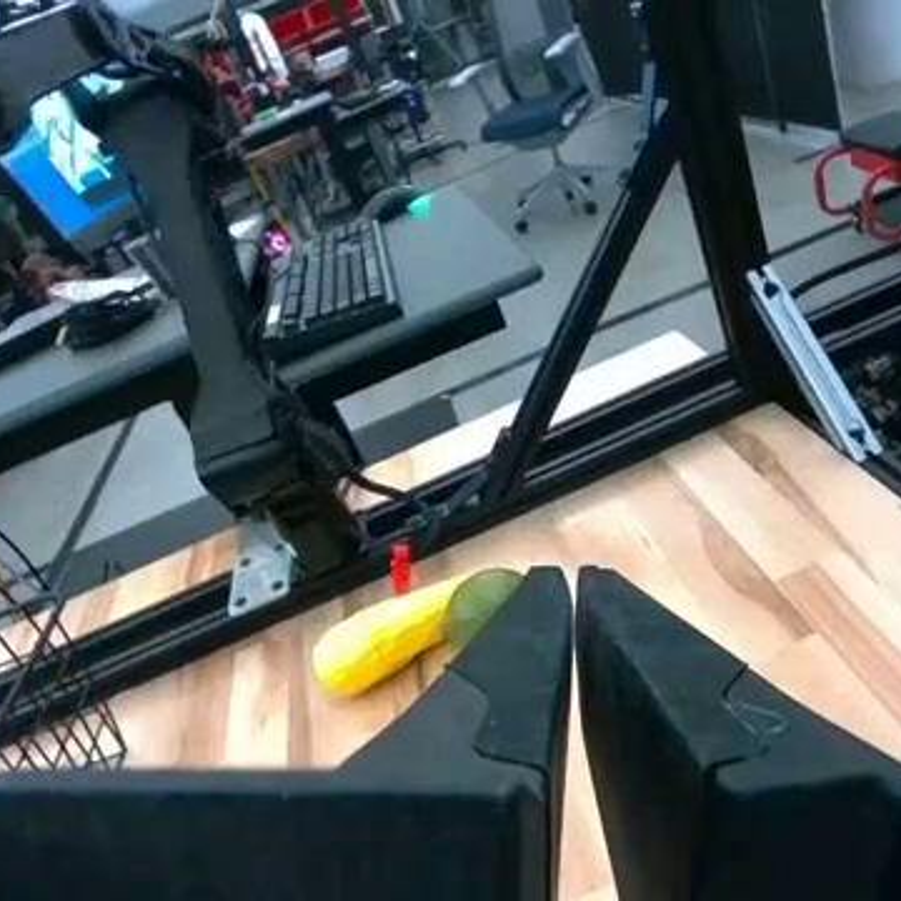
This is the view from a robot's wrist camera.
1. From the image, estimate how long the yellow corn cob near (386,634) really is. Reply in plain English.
The physical length of the yellow corn cob near (386,634) comes to roughly 9.7 cm.
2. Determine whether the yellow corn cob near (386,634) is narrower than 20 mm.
no
